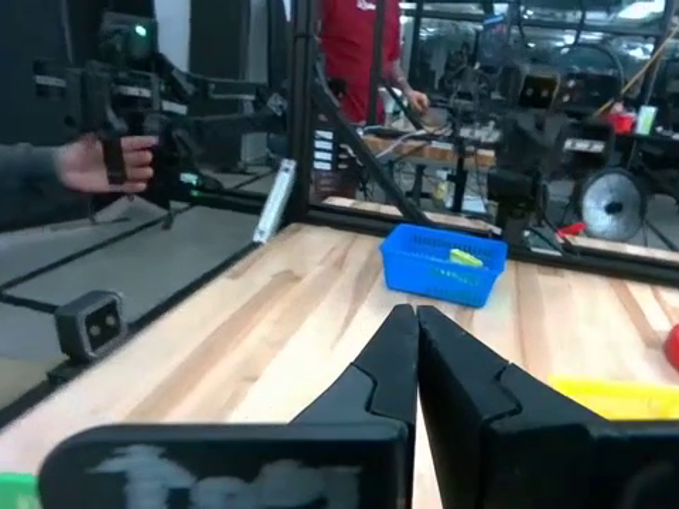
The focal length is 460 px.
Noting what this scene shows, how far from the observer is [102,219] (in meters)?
3.019

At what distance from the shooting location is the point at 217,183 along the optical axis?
0.874 meters

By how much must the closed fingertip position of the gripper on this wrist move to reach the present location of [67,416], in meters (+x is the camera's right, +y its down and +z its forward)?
(-0.226, 0.105, 0.259)

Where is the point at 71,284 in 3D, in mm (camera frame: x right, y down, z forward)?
(-1247, 142, 2261)

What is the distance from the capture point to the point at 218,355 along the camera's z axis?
17.55 inches

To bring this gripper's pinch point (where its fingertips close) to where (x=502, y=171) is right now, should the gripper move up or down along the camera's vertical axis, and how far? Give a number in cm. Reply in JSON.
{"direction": "up", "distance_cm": 14.5}

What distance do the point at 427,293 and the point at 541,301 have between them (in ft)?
0.506

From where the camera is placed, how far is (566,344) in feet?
1.621

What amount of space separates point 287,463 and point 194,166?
86.5 cm

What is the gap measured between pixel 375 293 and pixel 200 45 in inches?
123.29

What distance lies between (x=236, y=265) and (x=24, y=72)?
2.488m

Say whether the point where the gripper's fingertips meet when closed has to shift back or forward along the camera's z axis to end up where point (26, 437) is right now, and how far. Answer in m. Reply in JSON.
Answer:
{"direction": "forward", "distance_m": 0.239}

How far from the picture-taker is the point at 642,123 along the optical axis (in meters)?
3.357

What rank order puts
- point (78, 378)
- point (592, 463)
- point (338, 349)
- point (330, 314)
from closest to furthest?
point (592, 463) < point (78, 378) < point (338, 349) < point (330, 314)

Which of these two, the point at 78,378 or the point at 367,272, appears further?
the point at 367,272

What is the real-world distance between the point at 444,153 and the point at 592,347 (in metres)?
1.295

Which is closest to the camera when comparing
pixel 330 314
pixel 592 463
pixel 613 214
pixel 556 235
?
pixel 592 463

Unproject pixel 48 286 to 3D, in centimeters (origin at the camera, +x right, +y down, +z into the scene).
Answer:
(-133.4, 14.7, 223.8)

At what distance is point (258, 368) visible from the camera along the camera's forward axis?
431 mm

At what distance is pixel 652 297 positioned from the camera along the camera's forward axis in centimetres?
61.0

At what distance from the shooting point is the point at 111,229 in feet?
9.502

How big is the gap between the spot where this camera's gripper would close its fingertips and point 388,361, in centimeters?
3.4

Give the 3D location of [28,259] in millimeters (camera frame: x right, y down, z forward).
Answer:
(-1577, 25, 2483)

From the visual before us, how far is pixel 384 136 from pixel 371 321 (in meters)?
1.385

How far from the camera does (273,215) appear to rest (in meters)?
0.737

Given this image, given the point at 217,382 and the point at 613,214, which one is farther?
the point at 613,214
